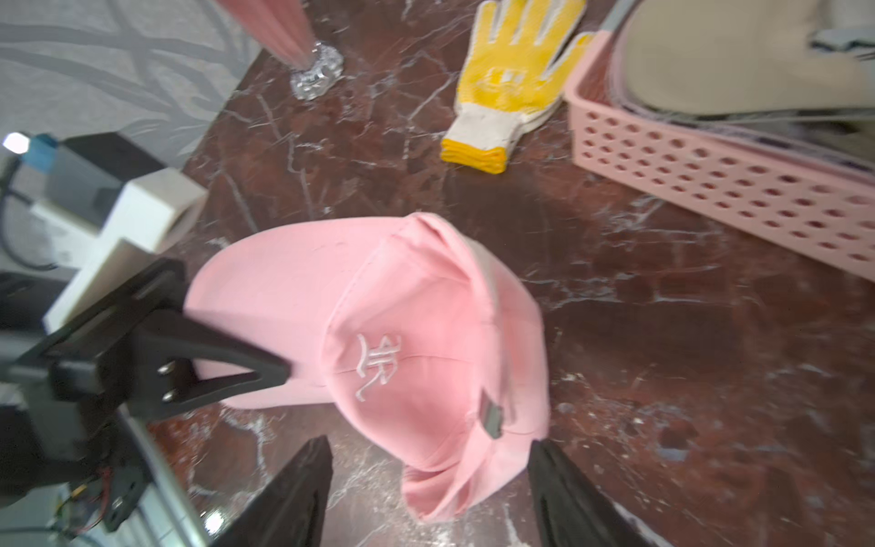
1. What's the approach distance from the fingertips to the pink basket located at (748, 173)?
~5 inches
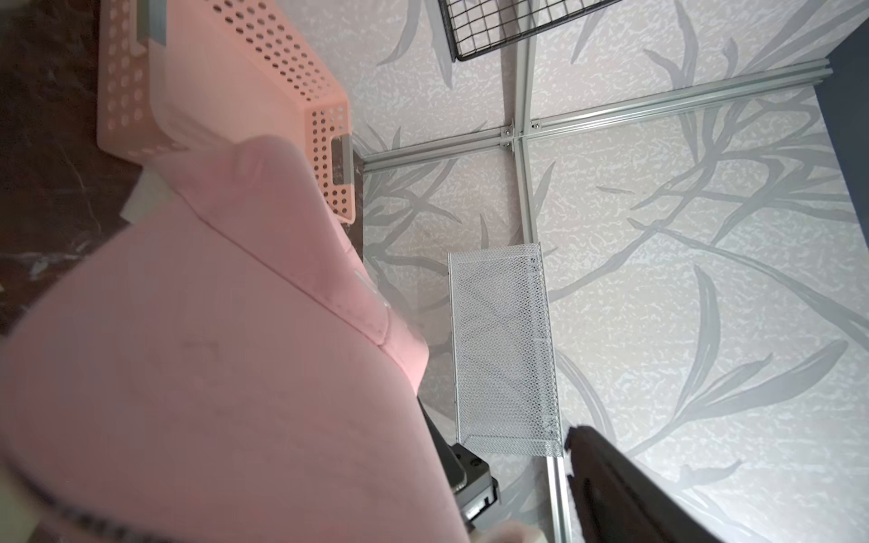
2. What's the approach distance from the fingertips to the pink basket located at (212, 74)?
~14 inches
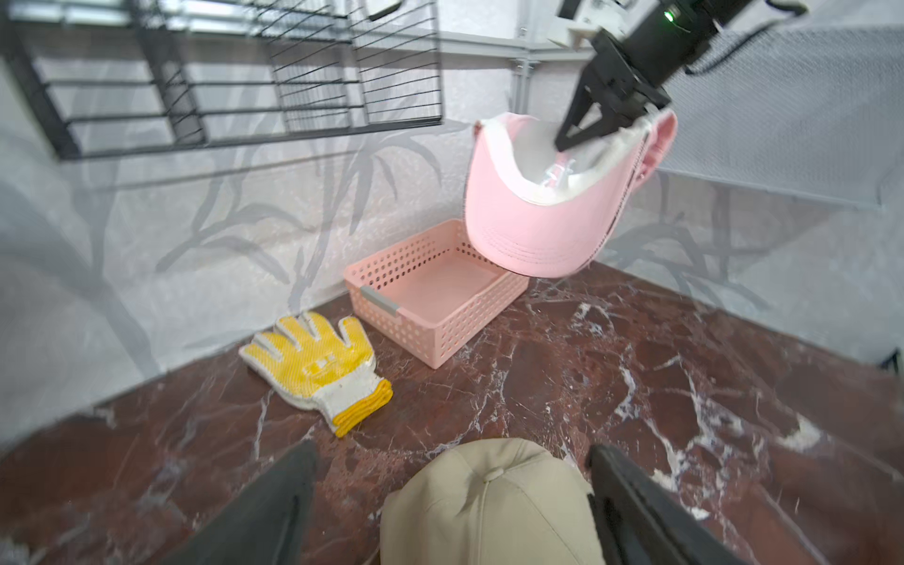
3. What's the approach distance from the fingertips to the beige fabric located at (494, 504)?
~2 inches
